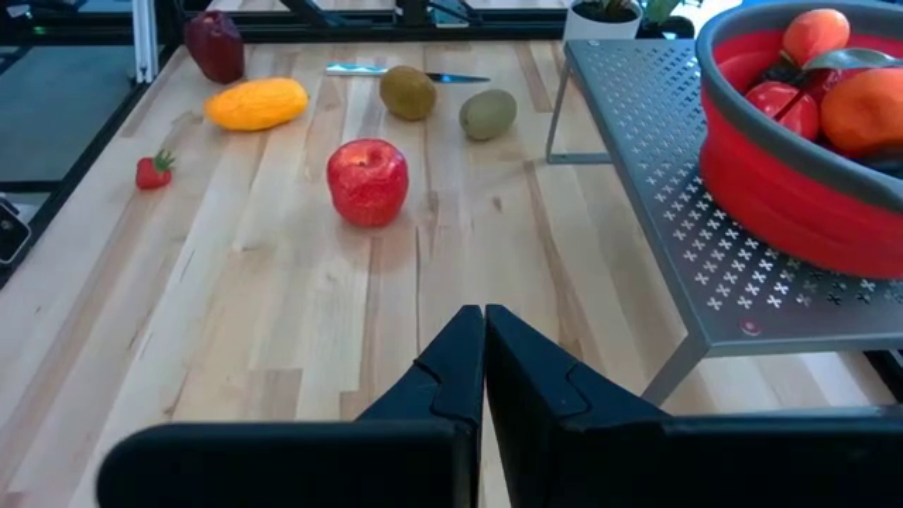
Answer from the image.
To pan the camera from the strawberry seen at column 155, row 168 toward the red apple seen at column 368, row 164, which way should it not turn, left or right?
left
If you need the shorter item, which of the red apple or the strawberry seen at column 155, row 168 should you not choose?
the red apple
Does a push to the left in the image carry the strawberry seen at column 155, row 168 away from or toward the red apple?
away from
